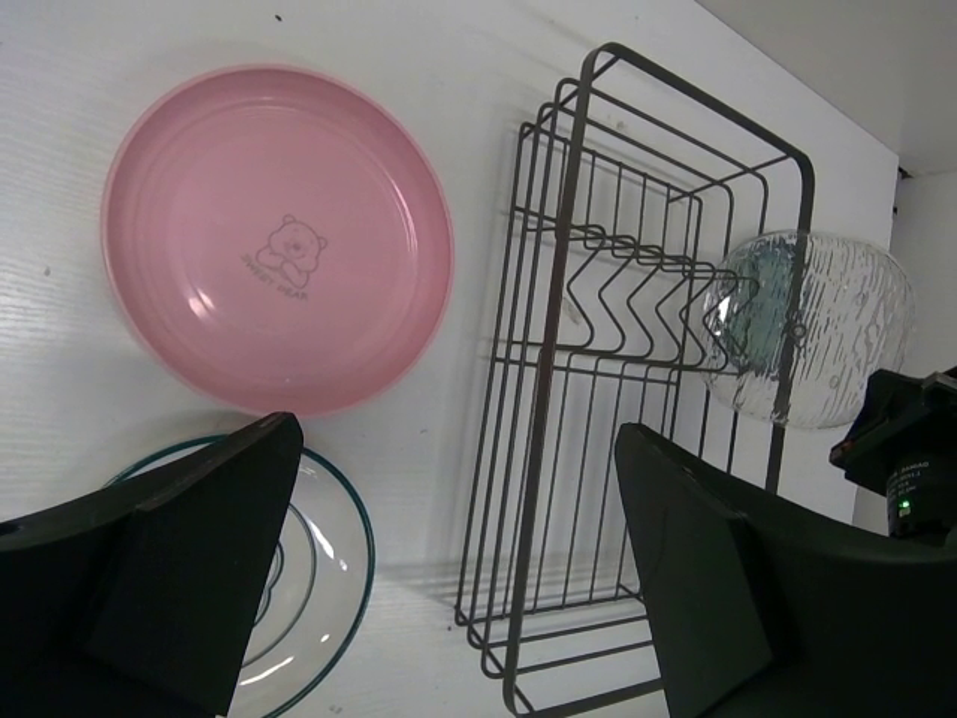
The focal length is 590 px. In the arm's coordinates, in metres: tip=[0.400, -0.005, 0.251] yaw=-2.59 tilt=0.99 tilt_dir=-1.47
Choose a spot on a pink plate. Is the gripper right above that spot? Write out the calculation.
Pink plate: at (277, 232)
Where the gripper would land: (250, 382)
Error right in the picture ~ 0.015 m
Error up in the picture ~ 0.088 m
Picture right, in the arm's axes = (cos(yaw), sin(yaw)) = (cos(-2.59), sin(-2.59)) = (-0.852, -0.524)
Picture up, in the arm's axes = (-sin(yaw), cos(yaw)) = (0.524, -0.852)
Move = error right * picture right + error up * picture up = 0.015 * (-0.852, -0.524) + 0.088 * (0.524, -0.852) = (0.033, -0.083) m
Target = tip + move = (0.400, -0.005) + (0.033, -0.083) = (0.433, -0.088) m
Length of the move = sqrt(0.033**2 + (-0.083)**2) = 0.089 m
Lined up (within 0.02 m)? 0.089 >= 0.02, so no
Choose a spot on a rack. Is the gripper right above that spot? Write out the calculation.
Rack: at (633, 201)
Where the gripper would land: (250, 382)
Error right in the picture ~ 0.321 m
Error up in the picture ~ 0.151 m
Picture right, in the arm's axes = (cos(yaw), sin(yaw)) = (cos(-2.59), sin(-2.59)) = (-0.852, -0.524)
Picture up, in the arm's axes = (-sin(yaw), cos(yaw)) = (0.524, -0.852)
Move = error right * picture right + error up * picture up = 0.321 * (-0.852, -0.524) + 0.151 * (0.524, -0.852) = (-0.194, -0.297) m
Target = tip + move = (0.400, -0.005) + (-0.194, -0.297) = (0.206, -0.302) m
Length of the move = sqrt((-0.194)**2 + (-0.297)**2) = 0.355 m
Lined up (within 0.02 m)? 0.355 >= 0.02, so no
